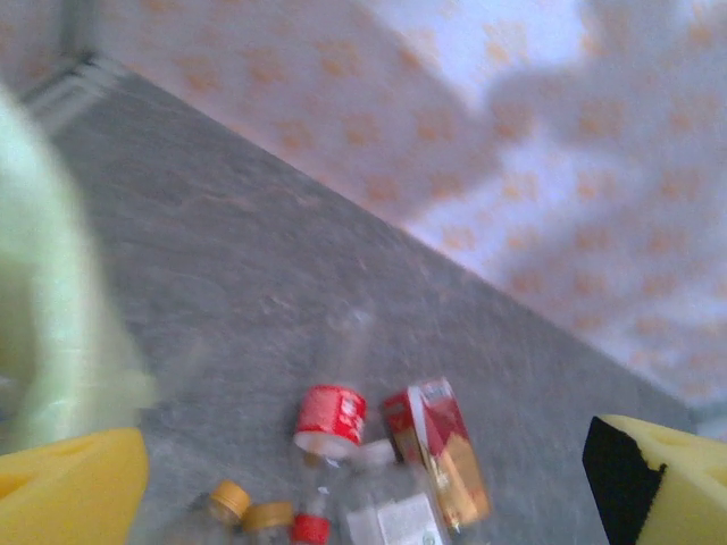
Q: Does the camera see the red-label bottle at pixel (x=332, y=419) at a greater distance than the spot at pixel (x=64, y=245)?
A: Yes.
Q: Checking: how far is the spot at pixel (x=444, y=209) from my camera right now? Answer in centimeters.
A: 64.9 cm.
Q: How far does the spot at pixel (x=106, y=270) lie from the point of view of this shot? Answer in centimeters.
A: 42.4 cm.
